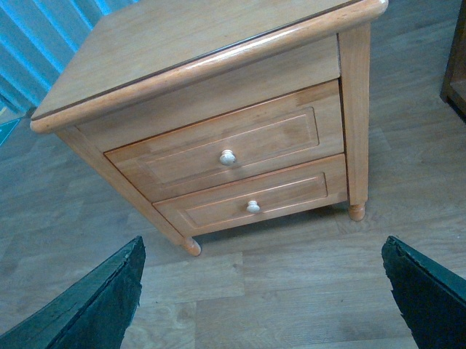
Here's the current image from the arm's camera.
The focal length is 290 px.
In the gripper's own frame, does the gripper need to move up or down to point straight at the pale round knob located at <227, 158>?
down
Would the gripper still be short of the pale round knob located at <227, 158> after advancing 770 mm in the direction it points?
No.
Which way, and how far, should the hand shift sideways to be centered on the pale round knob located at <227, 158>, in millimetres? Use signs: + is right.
-19
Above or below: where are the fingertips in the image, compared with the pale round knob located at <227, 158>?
Below.
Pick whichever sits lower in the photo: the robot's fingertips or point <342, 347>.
Point <342, 347>.
